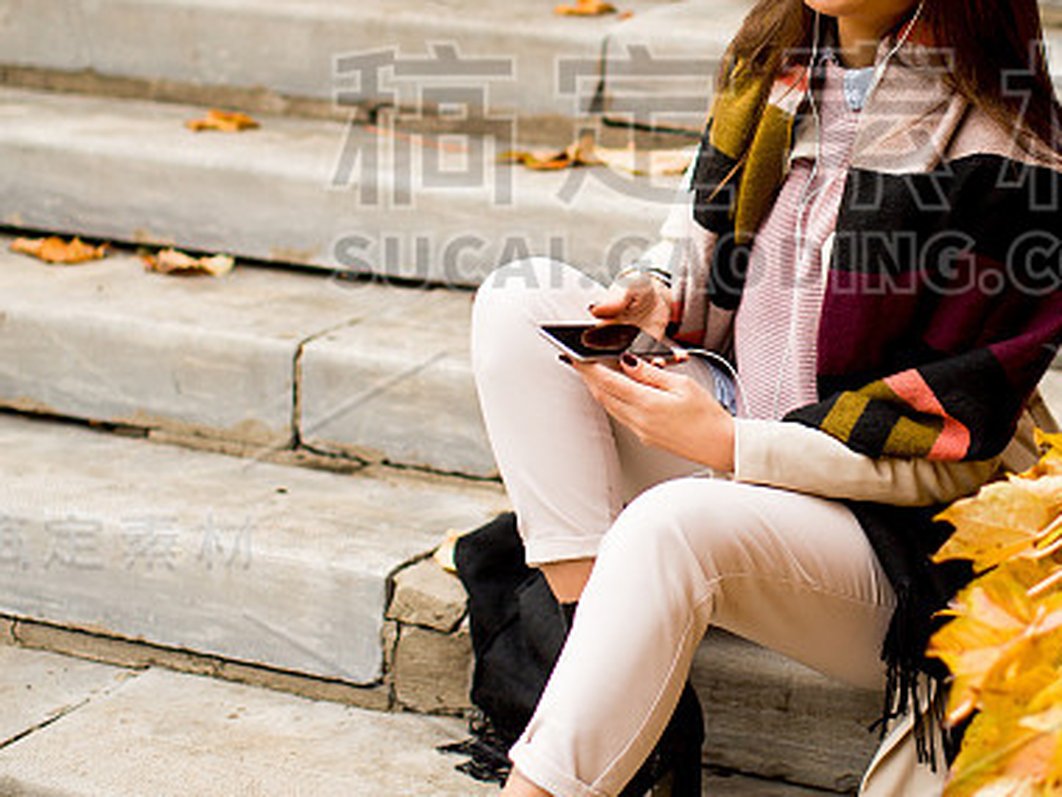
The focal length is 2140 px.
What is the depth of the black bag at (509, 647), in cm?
261.3
